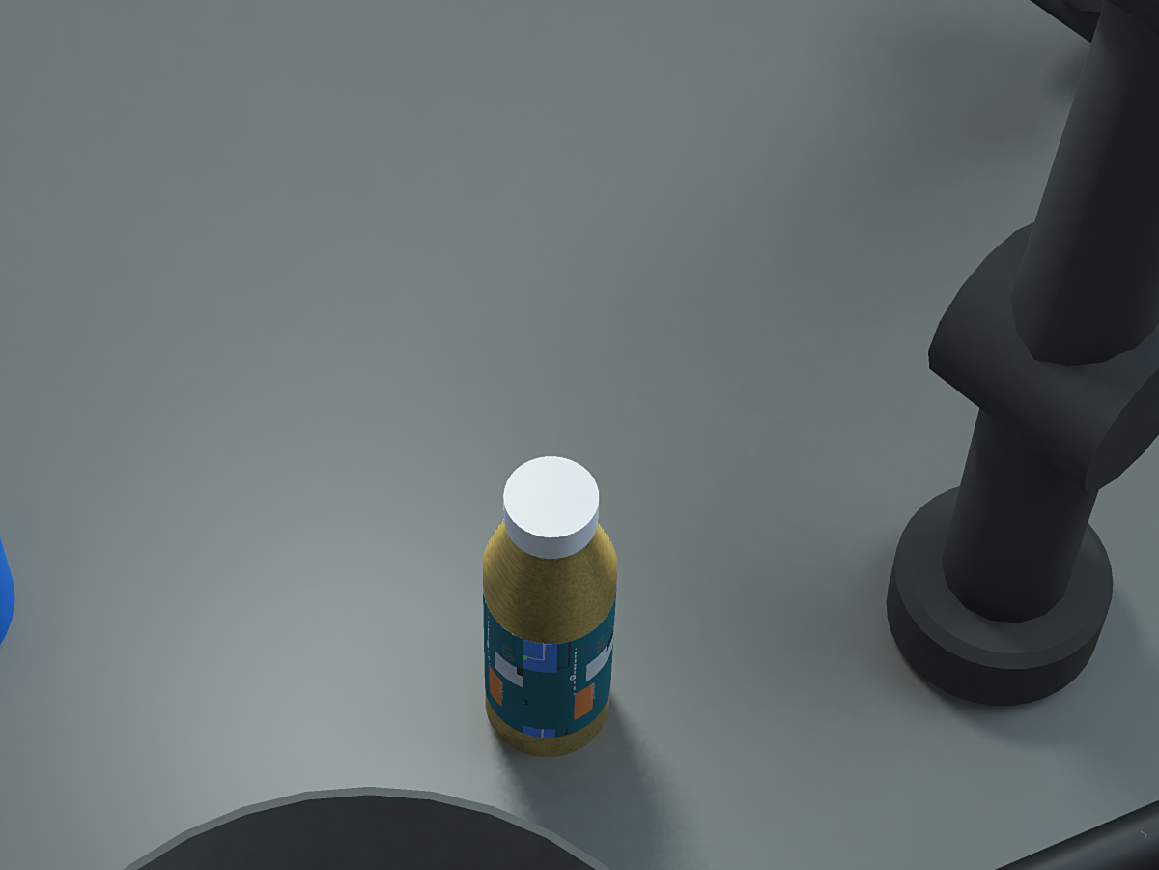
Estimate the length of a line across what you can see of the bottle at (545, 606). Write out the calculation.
Actual size ≈ 4.3 cm
Opposite edges: (483, 606), (614, 606)
Apparent size = 614 − 483 = 131 px
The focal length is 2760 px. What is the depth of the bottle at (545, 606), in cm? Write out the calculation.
Distance = focal length × actual size ÷ apparent size = 2760 × 4.3 ÷ 131 = 90.6 cm
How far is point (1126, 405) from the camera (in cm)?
82.8
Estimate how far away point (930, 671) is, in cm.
97.8
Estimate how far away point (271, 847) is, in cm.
91.3
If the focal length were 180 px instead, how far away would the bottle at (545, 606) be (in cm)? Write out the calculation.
Distance = focal length × actual size ÷ apparent size = 180 × 4.3 ÷ 131 = 5.9 cm
